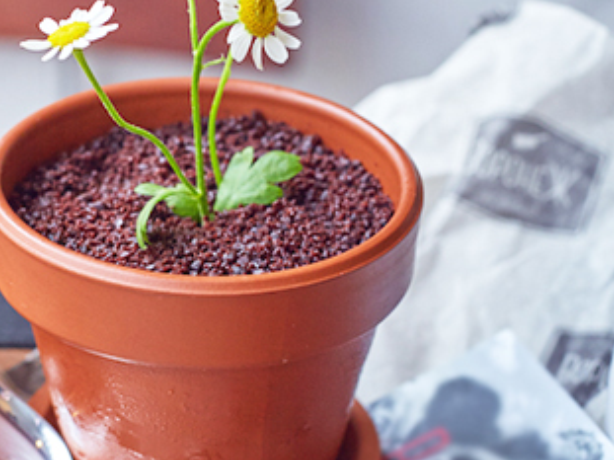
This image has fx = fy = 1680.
distance between the clay pot rim near [180, 279] and the chocolate crumb soil near [228, 239] (cm): 2.7
approx. length of the chocolate crumb soil (cm): 8.2
the terracotta flower pot depth estimate (cm): 32.9
